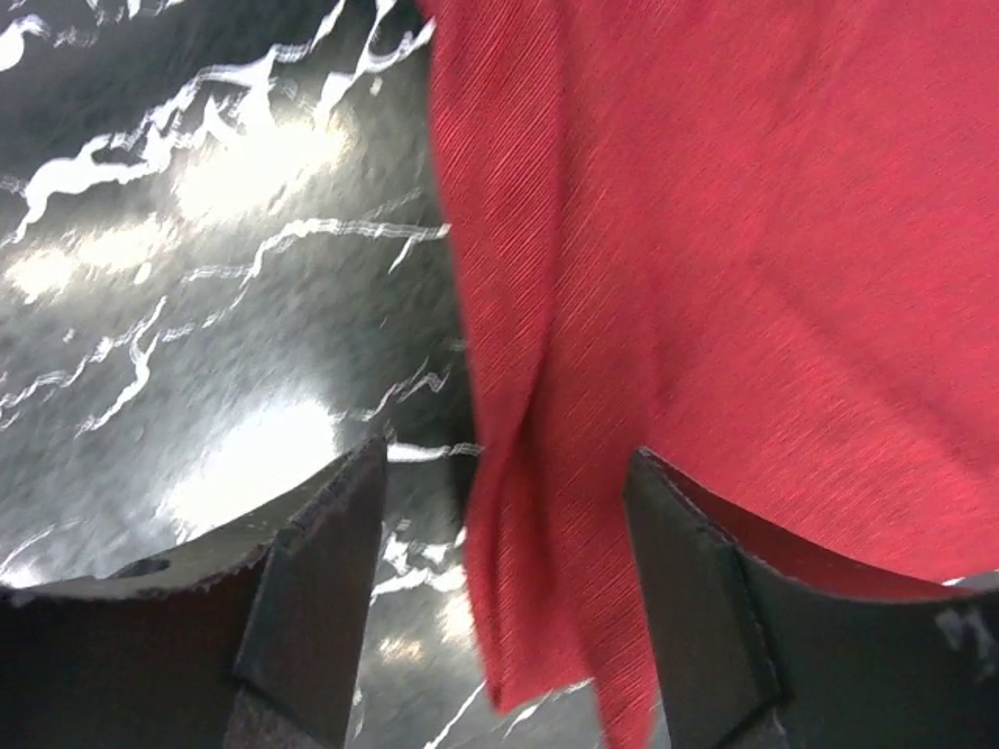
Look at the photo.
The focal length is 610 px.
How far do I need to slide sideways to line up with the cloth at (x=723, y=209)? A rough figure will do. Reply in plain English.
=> The lateral offset of the cloth from the gripper fingertips is 7 cm right.
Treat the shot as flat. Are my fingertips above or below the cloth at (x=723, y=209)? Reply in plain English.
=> In the shot, the fingertips are below the cloth at (x=723, y=209).
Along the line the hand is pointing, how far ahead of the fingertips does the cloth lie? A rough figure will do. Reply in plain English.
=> The forward offset of the cloth from the gripper's fingertips along the gripper's axis is 8 cm.
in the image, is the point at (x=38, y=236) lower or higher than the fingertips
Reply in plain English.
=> In the image, the point at (x=38, y=236) appears higher than the fingertips.
